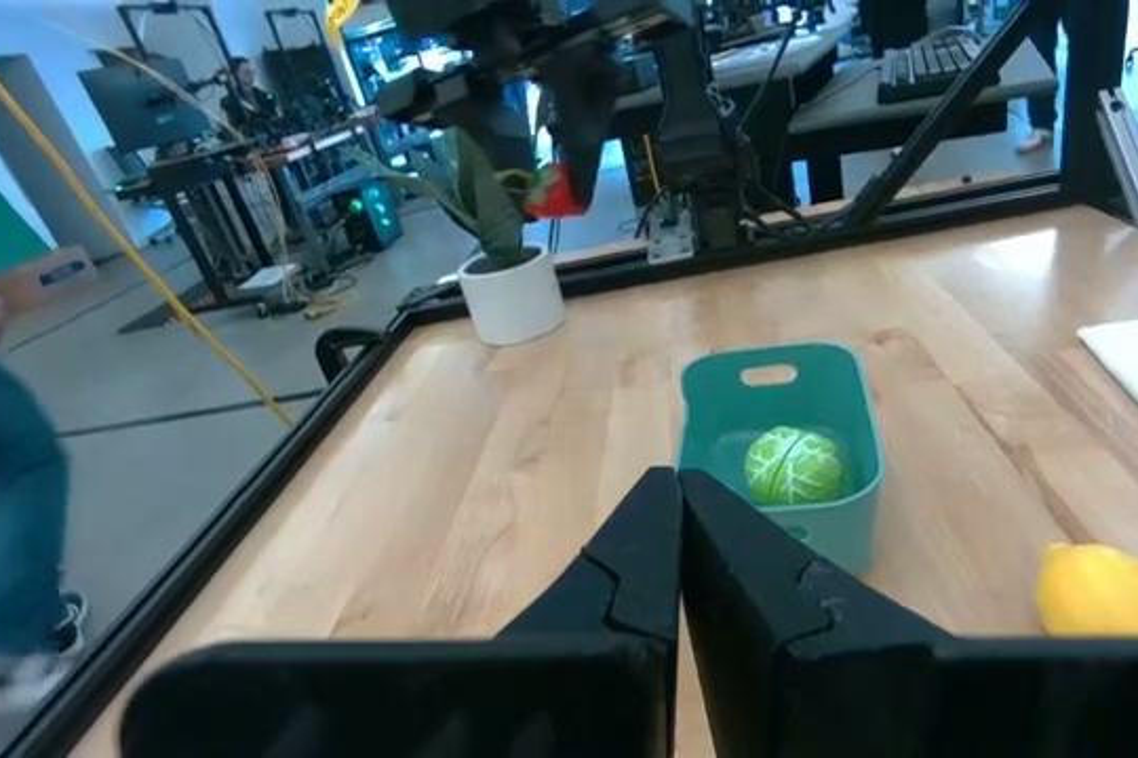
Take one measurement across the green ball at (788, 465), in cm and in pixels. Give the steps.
Real size ≈ 4.7 cm
Edges: (747, 465), (841, 465)
Size in the image = 841 − 747 = 94 px
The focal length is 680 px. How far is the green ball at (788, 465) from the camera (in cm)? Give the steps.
Depth = focal length × real size ÷ size in the image = 680 × 4.7 ÷ 94 = 34.0 cm
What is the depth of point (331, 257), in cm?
466.3
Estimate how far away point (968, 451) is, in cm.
38.5
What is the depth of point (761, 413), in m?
0.44
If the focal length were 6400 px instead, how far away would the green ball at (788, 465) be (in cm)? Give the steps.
Depth = focal length × real size ÷ size in the image = 6400 × 4.7 ÷ 94 = 320.0 cm
